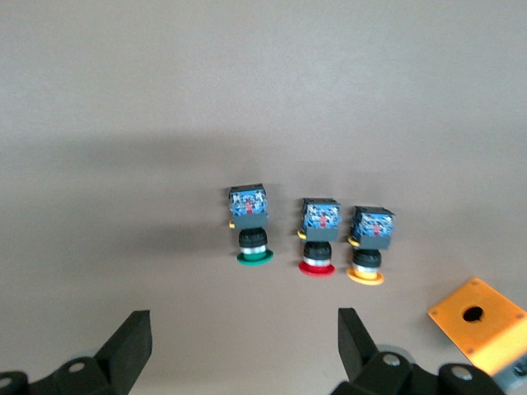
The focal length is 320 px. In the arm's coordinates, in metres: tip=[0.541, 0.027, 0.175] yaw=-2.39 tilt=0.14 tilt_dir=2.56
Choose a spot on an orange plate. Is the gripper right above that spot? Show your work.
Orange plate: pixel (478, 323)
Spot straight below the gripper: (247, 224)
Offset right in the picture ≈ 0.236 m
Offset up in the picture ≈ -0.109 m
Picture right, in the arm's axes = (cos(yaw), sin(yaw)) = (cos(-2.39), sin(-2.39)) = (-0.731, -0.683)
Picture up, in the arm's axes = (-sin(yaw), cos(yaw)) = (0.683, -0.731)
Move = offset right · picture right + offset up · picture up = 0.236 · (-0.731, -0.683) + (-0.109) · (0.683, -0.731) = (-0.247, -0.082) m
New position = tip + move = (0.541, 0.027) + (-0.247, -0.082) = (0.294, -0.055) m
Length of the move = √((-0.247)² + (-0.082)²) = 0.260 m
Lined up (within 0.02 m)? 0.260 ≥ 0.02, so no
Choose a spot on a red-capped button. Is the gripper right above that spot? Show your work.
Red-capped button: pixel (319, 239)
Spot straight below the gripper: (247, 224)
Offset right in the picture ≈ 0.071 m
Offset up in the picture ≈ -0.018 m
Picture right, in the arm's axes = (cos(yaw), sin(yaw)) = (cos(-2.39), sin(-2.39)) = (-0.731, -0.683)
Picture up, in the arm's axes = (-sin(yaw), cos(yaw)) = (0.683, -0.731)
Move = offset right · picture right + offset up · picture up = 0.071 · (-0.731, -0.683) + (-0.018) · (0.683, -0.731) = (-0.064, -0.035) m
New position = tip + move = (0.541, 0.027) + (-0.064, -0.035) = (0.477, -0.008) m
Length of the move = √((-0.064)² + (-0.035)²) = 0.073 m
Lined up (within 0.02 m)? 0.073 ≥ 0.02, so no
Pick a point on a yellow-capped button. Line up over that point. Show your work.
Yellow-capped button: pixel (369, 243)
Spot straight below the gripper: (247, 224)
Offset right in the picture ≈ 0.121 m
Offset up in the picture ≈ -0.024 m
Picture right, in the arm's axes = (cos(yaw), sin(yaw)) = (cos(-2.39), sin(-2.39)) = (-0.731, -0.683)
Picture up, in the arm's axes = (-sin(yaw), cos(yaw)) = (0.683, -0.731)
Move = offset right · picture right + offset up · picture up = 0.121 · (-0.731, -0.683) + (-0.024) · (0.683, -0.731) = (-0.105, -0.065) m
New position = tip + move = (0.541, 0.027) + (-0.105, -0.065) = (0.436, -0.038) m
Length of the move = √((-0.105)² + (-0.065)²) = 0.123 m
Lined up before moving (within 0.02 m)? 0.123 ≥ 0.02, so no
